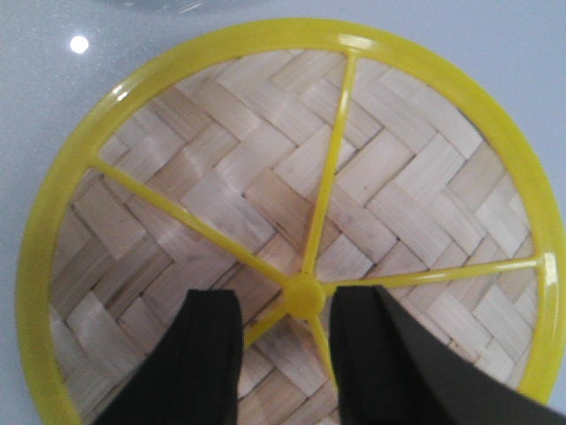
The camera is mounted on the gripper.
Seen from the camera, the spot at pixel (379,178) lies at a depth of 0.164 metres.
Between the spot at pixel (521,404) and the spot at pixel (554,349), the one that comes first in depth is the spot at pixel (521,404).
The camera sees the spot at pixel (455,295) at a depth of 0.164 metres.
